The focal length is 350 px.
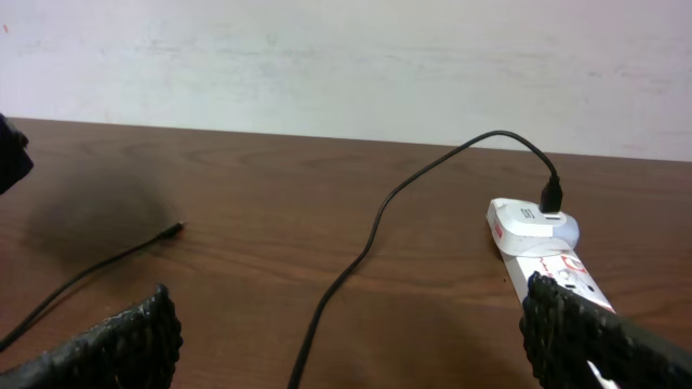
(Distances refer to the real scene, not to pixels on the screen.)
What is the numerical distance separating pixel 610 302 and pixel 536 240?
8.8 centimetres

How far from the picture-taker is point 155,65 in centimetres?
60.3

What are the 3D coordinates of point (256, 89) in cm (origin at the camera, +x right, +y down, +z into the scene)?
(-14.7, -17.8, 60.1)

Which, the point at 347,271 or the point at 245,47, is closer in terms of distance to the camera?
the point at 347,271

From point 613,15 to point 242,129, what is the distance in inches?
23.54

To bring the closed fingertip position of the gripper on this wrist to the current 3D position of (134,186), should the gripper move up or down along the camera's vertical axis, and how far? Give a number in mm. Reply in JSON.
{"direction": "up", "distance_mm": 44}

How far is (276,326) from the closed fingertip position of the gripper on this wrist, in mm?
213

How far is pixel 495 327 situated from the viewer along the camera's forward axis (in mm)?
287

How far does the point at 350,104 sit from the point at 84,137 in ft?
1.573

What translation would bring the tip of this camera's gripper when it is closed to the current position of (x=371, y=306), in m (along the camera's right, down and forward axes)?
(0.025, 0.064, 0.212)

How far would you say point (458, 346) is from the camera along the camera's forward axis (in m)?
0.272

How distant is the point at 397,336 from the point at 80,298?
280 mm

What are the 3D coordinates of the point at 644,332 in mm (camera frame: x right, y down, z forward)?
(56, 26, 65)

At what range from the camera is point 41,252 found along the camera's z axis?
0.363 meters

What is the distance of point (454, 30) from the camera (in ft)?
1.716

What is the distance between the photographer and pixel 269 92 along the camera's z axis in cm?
60.1

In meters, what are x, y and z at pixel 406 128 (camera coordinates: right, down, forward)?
(0.109, -0.112, 0.606)

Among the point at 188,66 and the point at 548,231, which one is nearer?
the point at 548,231

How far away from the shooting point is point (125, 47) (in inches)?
23.38

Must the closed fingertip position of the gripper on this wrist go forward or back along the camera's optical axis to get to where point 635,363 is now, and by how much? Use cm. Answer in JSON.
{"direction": "back", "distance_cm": 3.3}

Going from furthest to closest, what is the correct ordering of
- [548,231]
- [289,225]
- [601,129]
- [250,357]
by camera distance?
[601,129] → [289,225] → [548,231] → [250,357]

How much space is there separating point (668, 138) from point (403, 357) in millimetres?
592

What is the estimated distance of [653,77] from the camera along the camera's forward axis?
0.514m

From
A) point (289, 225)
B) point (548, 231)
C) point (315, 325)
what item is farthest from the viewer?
point (289, 225)

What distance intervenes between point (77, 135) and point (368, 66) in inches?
21.17

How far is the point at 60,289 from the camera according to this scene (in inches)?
12.47
